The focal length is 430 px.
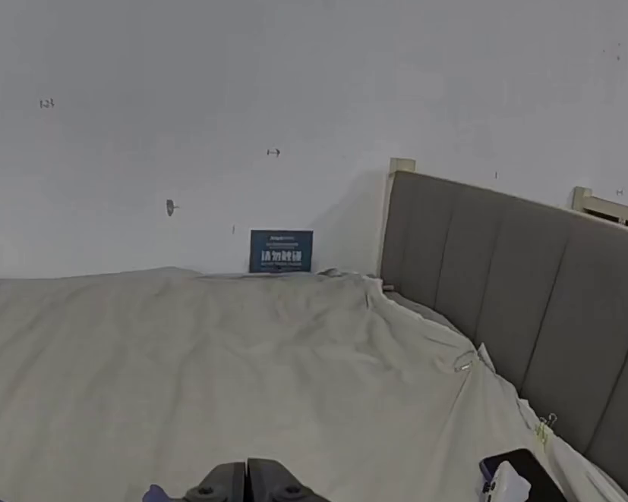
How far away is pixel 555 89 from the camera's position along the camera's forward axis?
4.309 ft

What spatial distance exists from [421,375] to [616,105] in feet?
4.918

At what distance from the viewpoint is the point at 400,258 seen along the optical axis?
1.052 meters

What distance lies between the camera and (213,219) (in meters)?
1.131

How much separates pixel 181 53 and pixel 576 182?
141.2 centimetres

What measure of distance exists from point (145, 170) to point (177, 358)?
0.590 meters

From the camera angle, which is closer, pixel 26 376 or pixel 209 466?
pixel 209 466

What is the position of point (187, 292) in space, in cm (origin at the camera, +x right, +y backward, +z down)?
(-29.1, -95.8, 9.4)

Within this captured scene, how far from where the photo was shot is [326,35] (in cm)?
108.5

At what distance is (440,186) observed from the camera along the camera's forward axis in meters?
0.900

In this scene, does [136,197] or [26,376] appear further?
[136,197]

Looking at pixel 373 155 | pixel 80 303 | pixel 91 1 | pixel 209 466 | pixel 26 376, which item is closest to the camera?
pixel 209 466

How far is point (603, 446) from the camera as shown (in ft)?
1.392

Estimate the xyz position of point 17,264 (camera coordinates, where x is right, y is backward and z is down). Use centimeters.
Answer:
(-81.1, -99.9, 2.7)

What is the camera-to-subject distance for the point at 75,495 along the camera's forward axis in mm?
354

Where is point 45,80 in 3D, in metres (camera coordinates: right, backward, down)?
(-0.674, -0.915, -0.457)

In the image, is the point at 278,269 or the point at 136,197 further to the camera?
the point at 278,269

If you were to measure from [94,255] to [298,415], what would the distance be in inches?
31.37

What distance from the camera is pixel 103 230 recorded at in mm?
1055

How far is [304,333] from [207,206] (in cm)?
50.5

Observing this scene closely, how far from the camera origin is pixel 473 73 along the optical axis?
1.222 m

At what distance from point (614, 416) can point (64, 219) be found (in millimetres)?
1220

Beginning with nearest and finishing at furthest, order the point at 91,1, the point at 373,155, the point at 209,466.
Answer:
the point at 209,466, the point at 91,1, the point at 373,155
